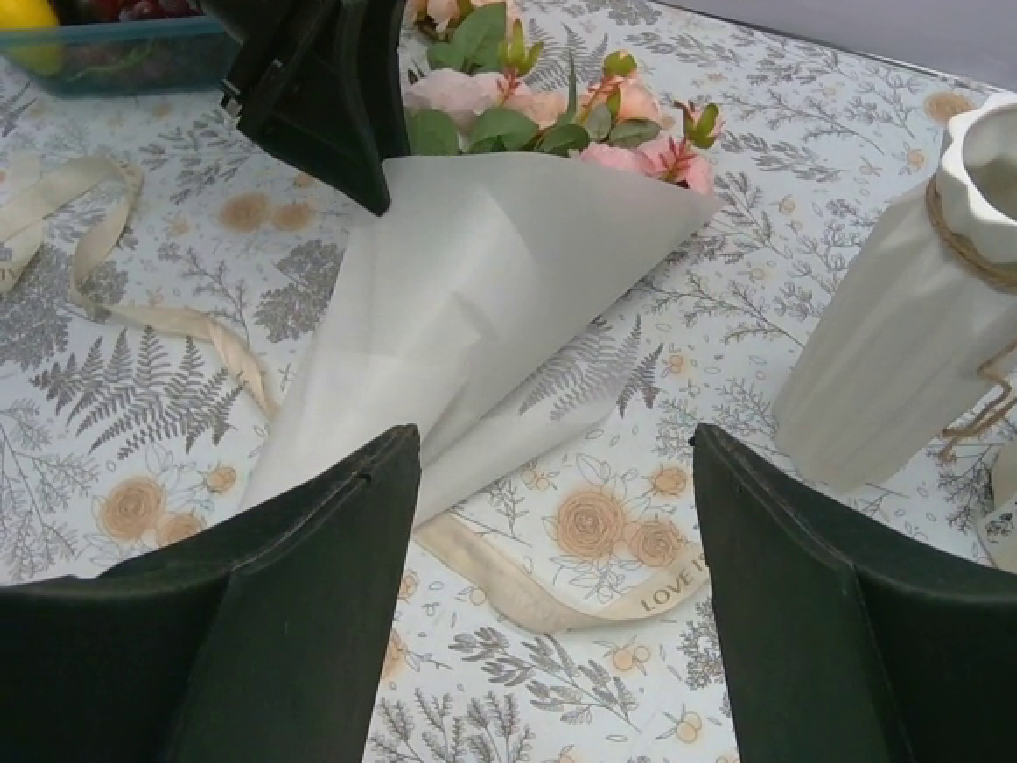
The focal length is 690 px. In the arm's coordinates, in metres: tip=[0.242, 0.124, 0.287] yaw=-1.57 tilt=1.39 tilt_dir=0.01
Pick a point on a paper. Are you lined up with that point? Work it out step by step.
Paper: at (496, 254)
Going straight down, the gripper lands at: (585, 623)
Error right in the picture ≈ -0.046 m
Error up in the picture ≈ 0.186 m
Picture right, in the arm's axes = (cos(yaw), sin(yaw)) = (cos(-1.57), sin(-1.57)) = (0.001, -1.000)
Picture up, in the arm's axes = (-sin(yaw), cos(yaw)) = (1.000, 0.001)
Move = error right × picture right + error up × picture up = -0.046 × (0.001, -1.000) + 0.186 × (1.000, 0.001) = (0.186, 0.046) m
Goal = tip + move = (0.242, 0.124) + (0.186, 0.046) = (0.428, 0.170) m
Length of the move = √(0.186² + 0.046²) = 0.192 m
Lined up (within 0.02 m)? 0.192 ≥ 0.02, so no
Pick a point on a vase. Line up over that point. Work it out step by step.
Vase: at (884, 377)
Going straight down, the gripper lands at: (585, 623)
Error right in the picture ≈ 0.135 m
Error up in the picture ≈ 0.081 m
Picture right, in the arm's axes = (cos(yaw), sin(yaw)) = (cos(-1.57), sin(-1.57)) = (0.001, -1.000)
Picture up, in the arm's axes = (-sin(yaw), cos(yaw)) = (1.000, 0.001)
Move = error right × picture right + error up × picture up = 0.135 × (0.001, -1.000) + 0.081 × (1.000, 0.001) = (0.081, -0.135) m
Goal = tip + move = (0.242, 0.124) + (0.081, -0.135) = (0.323, -0.011) m
Length of the move = √(0.081² + (-0.135)²) = 0.157 m
Lined up before the move (within 0.02 m)? 0.157 ≥ 0.02, so no
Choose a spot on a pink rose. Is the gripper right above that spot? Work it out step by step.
Pink rose: at (543, 107)
Going straight down, the gripper lands at: (585, 623)
Error right in the picture ≈ -0.024 m
Error up in the picture ≈ 0.343 m
Picture right, in the arm's axes = (cos(yaw), sin(yaw)) = (cos(-1.57), sin(-1.57)) = (0.001, -1.000)
Picture up, in the arm's axes = (-sin(yaw), cos(yaw)) = (1.000, 0.001)
Move = error right × picture right + error up × picture up = -0.024 × (0.001, -1.000) + 0.343 × (1.000, 0.001) = (0.343, 0.024) m
Goal = tip + move = (0.242, 0.124) + (0.343, 0.024) = (0.585, 0.148) m
Length of the move = √(0.343² + 0.024²) = 0.344 m
Lined up (within 0.02 m)? 0.344 ≥ 0.02, so no
